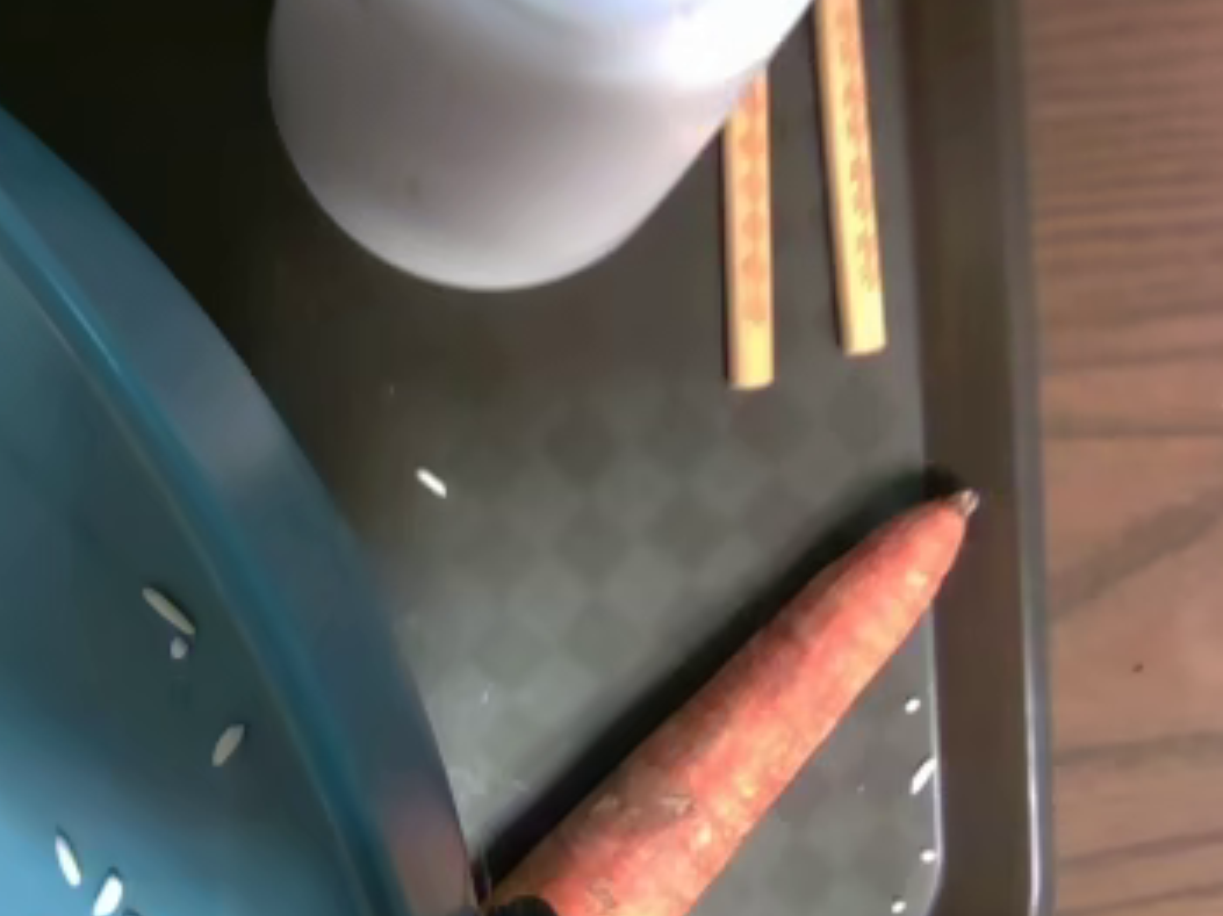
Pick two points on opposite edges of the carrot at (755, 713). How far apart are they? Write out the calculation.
Physical size: about 2.1 cm
Edges: (714, 676), (807, 760)
Size in pixels = sqrt((807 - 714)^2 + (760 - 676)^2) = 125 px
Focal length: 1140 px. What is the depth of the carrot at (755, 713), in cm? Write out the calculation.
Depth = focal length * physical size / size in pixels = 1140 * 2.1 / 125 = 19.2 cm
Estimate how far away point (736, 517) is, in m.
0.210
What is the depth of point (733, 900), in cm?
21.9
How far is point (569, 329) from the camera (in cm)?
20.3
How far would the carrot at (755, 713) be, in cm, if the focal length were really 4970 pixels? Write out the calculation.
Depth = focal length * physical size / size in pixels = 4970 * 2.1 / 125 = 83.5 cm
